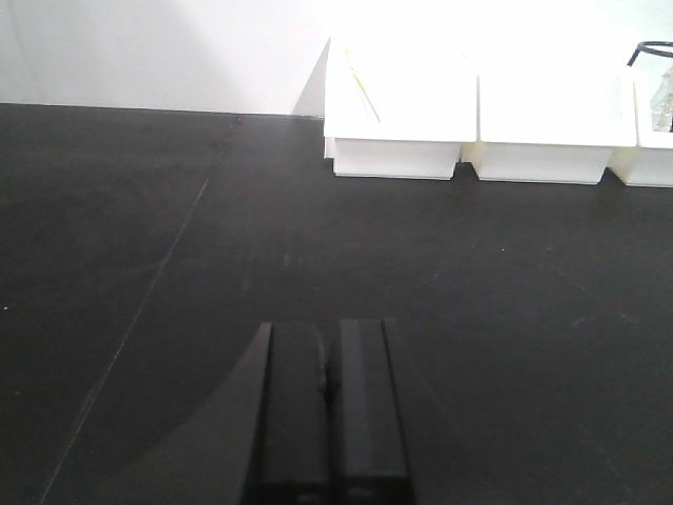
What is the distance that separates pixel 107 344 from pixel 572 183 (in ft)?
1.577

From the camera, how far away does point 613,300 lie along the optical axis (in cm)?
39.5

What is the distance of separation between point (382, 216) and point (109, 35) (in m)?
0.472

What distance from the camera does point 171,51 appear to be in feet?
2.330

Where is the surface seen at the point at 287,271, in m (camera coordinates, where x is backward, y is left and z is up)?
(-0.411, 0.031, -0.033)

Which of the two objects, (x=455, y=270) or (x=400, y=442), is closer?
(x=400, y=442)

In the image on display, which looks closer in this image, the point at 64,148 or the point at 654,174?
the point at 654,174

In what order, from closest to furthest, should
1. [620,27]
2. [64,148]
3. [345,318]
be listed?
[345,318]
[64,148]
[620,27]

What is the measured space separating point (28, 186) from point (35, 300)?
200mm

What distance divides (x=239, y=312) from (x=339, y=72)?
0.946 feet

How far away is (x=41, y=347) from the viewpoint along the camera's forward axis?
1.098 feet

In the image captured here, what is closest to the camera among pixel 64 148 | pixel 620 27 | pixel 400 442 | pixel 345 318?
pixel 400 442

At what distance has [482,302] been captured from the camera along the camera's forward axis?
15.16 inches

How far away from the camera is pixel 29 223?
0.466 metres

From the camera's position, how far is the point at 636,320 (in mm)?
376

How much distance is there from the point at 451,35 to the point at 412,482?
70.0 cm

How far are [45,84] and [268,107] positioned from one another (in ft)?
1.031

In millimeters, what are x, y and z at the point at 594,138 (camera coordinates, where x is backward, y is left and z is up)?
(-521, -266, 91)

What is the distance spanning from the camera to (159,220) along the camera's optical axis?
0.476 metres

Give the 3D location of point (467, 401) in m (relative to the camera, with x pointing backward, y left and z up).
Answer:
(-0.306, -0.082, -0.100)

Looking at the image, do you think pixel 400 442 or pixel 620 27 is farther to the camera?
pixel 620 27

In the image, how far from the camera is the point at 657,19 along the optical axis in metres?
0.670

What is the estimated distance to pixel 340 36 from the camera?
0.655 metres
